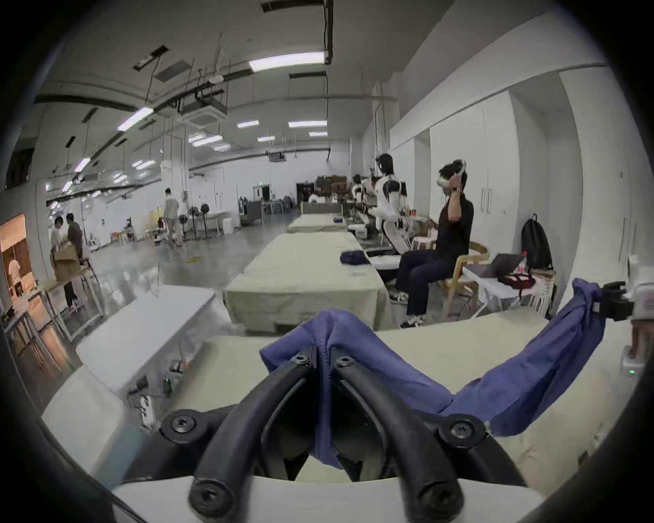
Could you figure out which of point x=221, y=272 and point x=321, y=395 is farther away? point x=221, y=272
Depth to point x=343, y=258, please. approx. 1.66 m
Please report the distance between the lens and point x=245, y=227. approx. 6.39 m
